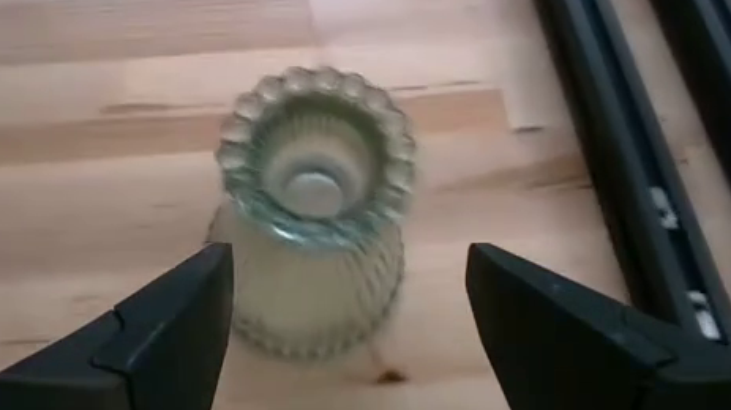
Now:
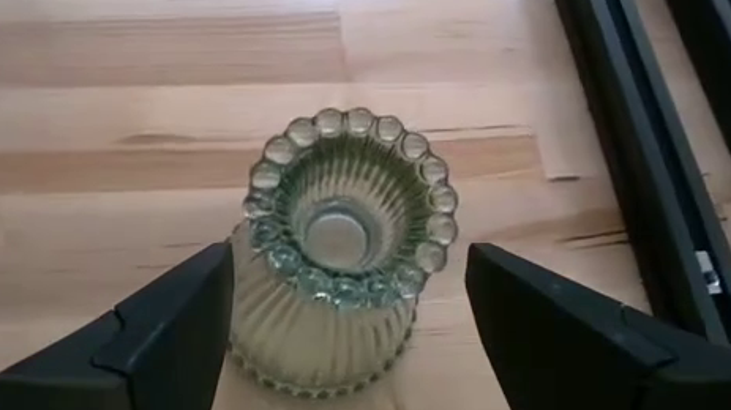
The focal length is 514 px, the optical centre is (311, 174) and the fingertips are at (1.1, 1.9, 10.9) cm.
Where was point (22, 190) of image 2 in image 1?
[10, 161]
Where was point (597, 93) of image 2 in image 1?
[559, 47]
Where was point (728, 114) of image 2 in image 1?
[688, 61]
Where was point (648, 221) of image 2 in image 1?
[608, 166]
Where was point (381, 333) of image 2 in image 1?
[363, 293]
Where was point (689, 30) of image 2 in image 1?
out of view
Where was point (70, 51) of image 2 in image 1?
[49, 28]
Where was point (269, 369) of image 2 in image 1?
[257, 328]
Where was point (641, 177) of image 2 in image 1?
[601, 126]
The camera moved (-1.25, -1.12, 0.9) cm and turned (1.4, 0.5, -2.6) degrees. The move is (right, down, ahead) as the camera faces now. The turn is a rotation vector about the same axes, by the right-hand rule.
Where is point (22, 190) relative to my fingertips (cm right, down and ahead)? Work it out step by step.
Match in image 1: (10, 161)
Lens distortion: small
Without the rotation = (10, 161) rotated by (-1.4, -0.5, 2.6) degrees = (5, 160)
Parallax in y = 160 − 190 = -30 px
Pixels from centre = 160 − 174 = -14 px
Depth = (focal length × move down − pixels from centre × move ahead) / parallax = (514 × (-1.12) − (-14) × 0.9) / (-30) = (-575.68 − (-12.6)) / (-30) = -563.08 / (-30) = 18.8 cm
Right of the camera = (x − centre x) × depth / focal length = (22 − 311) × 18.8 / 514 = -10.6 cm
Down from the camera = (y − centre y) × depth / focal length = (190 − 174) × 18.8 / 514 = 0.6 cm
From the fingertips = (right, down, depth) − fingertips = (-10.6, 0.6, 18.8) − (1.1, 1.9, 10.9) = (-11.7, -1.3, 7.9) cm
Between the fingers? no
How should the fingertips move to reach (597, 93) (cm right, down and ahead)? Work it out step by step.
Match in image 1: (559, 47)
Lens distortion: small
Without the rotation = (559, 47) rotated by (-1.4, -0.5, 2.6) degrees = (557, 72)
Parallax in x = 557 − 597 = -40 px
Pixels from centre = 557 − 311 = 246 px
Depth = (focal length × move right − pixels from centre × move ahead) / parallax = (514 × (-1.25) − 246 × 0.9) / (-40) = (-642.5 − 221.4) / (-40) = -863.9 / (-40) = 21.6 cm
Right of the camera = (x − centre x) × depth / focal length = (597 − 311) × 21.6 / 514 = 12.0 cm
Down from the camera = (y − centre y) × depth / focal length = (93 − 174) × 21.6 / 514 = -3.4 cm
From the fingertips = (right, down, depth) − fingertips = (12.0, -3.4, 21.6) − (1.1, 1.9, 10.9) = (10.9, -5.3, 10.7) cm
Between the fingers? no
